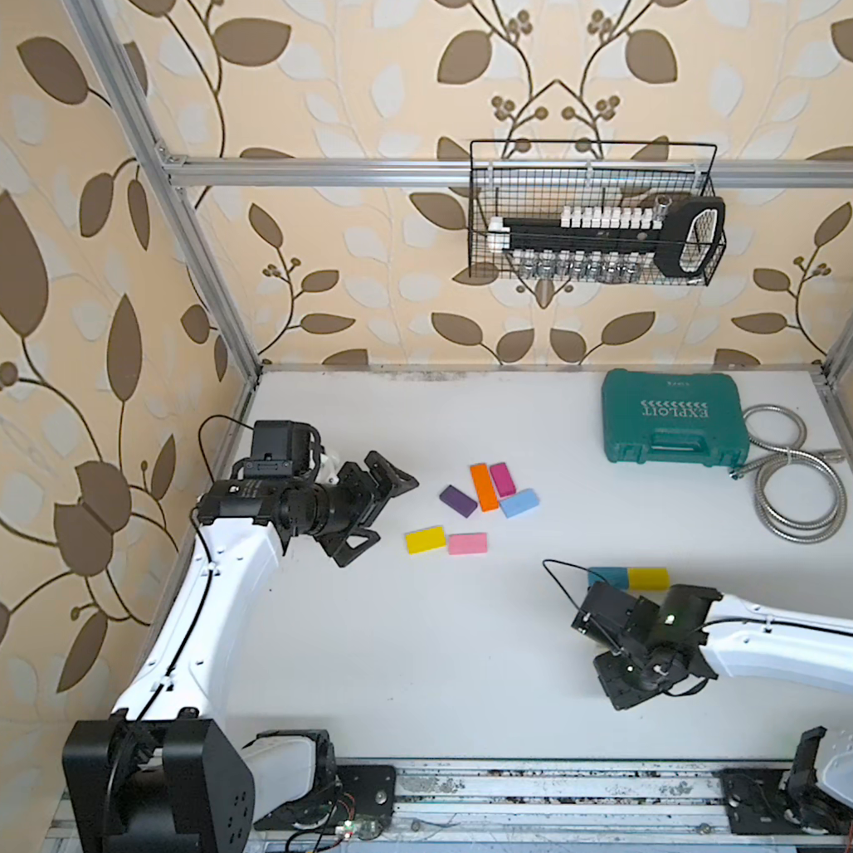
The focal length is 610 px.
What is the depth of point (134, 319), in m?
0.91
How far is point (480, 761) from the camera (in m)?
0.78
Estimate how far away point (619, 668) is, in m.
0.73
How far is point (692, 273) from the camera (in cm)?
91.0
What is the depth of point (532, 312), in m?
1.17
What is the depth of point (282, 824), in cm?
73.0
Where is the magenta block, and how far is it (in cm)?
(505, 485), 104.8 cm
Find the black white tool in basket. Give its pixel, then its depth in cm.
(584, 244), 86.0 cm
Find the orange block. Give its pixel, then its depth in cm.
(480, 472), 106.6 cm
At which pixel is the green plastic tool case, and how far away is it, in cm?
(648, 416), 108.6 cm
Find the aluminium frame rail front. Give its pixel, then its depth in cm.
(487, 801), 75.6 cm
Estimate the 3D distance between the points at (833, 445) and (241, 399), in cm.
115.7
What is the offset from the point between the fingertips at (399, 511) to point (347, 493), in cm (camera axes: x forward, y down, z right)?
-9.1, -3.4, -4.5
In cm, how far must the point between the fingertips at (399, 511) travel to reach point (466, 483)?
25.9
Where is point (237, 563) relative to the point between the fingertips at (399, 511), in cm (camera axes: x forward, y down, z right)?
-30.0, 0.3, -8.2
